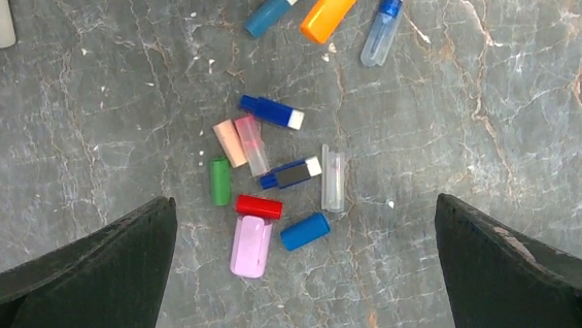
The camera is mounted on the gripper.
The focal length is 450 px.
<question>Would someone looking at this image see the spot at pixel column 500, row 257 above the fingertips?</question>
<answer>No.</answer>
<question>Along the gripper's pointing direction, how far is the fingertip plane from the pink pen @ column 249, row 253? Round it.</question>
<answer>5 centimeters.</answer>
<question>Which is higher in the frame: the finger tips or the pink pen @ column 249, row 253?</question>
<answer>The finger tips.</answer>
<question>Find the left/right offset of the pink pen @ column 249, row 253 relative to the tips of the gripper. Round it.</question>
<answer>Left 4 centimeters.</answer>
